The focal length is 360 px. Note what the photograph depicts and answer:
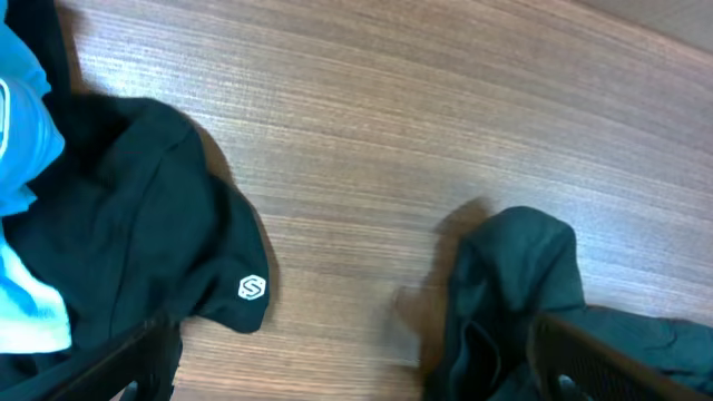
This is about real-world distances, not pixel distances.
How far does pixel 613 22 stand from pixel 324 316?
38.0cm

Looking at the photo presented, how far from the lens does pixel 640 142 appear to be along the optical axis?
1.149ft

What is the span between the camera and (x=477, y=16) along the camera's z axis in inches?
12.24

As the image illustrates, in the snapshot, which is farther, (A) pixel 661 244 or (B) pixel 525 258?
(A) pixel 661 244

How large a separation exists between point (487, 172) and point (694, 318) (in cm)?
28.1

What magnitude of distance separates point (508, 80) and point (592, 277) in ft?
0.663

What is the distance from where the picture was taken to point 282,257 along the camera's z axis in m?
0.280

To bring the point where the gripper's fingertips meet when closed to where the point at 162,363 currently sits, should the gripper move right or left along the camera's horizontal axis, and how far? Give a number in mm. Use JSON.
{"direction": "left", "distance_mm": 46}

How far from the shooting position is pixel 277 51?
0.276 m

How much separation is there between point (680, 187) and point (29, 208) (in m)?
0.535

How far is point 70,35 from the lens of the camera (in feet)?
0.809

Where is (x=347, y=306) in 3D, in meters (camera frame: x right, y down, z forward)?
(-0.008, 0.085, 0.291)

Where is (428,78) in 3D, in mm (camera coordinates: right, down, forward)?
(60, -103, 302)

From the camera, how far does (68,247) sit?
0.208 meters

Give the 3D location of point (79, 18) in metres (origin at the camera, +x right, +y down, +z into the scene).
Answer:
(-0.192, -0.127, 0.248)

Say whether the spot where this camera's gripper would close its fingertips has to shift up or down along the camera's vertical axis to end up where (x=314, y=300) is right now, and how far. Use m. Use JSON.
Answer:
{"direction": "down", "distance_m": 0.044}

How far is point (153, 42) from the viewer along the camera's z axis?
258 mm

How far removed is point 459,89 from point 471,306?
0.180 m

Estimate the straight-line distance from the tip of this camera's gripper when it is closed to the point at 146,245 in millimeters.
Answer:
185

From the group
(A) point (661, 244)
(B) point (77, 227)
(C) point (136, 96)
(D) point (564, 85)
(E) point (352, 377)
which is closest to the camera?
(B) point (77, 227)

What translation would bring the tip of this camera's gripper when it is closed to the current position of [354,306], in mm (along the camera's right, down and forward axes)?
(-1, 51, 197)

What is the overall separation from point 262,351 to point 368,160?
0.170 metres

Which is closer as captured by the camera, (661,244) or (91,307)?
(91,307)

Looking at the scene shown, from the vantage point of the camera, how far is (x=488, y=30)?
1.027ft

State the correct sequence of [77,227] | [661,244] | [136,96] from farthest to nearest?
[661,244] > [136,96] > [77,227]

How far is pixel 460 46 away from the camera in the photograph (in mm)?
308
